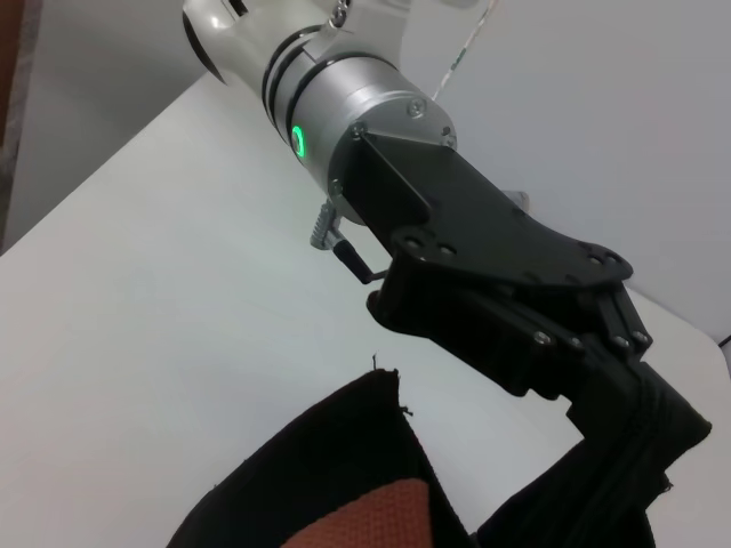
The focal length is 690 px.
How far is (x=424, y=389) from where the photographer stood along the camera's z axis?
488mm

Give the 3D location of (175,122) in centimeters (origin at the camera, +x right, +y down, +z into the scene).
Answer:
(-16.2, -12.5, 57.0)

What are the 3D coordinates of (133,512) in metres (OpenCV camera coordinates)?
(-0.119, 0.117, 0.346)

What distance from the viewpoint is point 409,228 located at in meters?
0.186

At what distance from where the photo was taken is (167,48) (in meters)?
0.698

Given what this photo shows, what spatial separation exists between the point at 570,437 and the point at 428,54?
363 millimetres

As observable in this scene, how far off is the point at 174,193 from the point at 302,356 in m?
0.161

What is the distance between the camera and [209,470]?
14.94 inches

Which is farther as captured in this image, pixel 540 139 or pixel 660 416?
pixel 540 139

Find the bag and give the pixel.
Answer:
[310,468]

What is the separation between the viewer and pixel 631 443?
15.3 cm

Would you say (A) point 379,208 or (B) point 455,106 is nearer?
(A) point 379,208

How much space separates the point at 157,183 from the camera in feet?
1.682

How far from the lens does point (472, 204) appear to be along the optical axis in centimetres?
21.0

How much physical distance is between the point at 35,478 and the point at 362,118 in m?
0.242

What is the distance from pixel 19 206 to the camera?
88.0 cm

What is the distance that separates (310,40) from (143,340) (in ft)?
0.749

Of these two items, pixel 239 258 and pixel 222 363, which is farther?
pixel 239 258
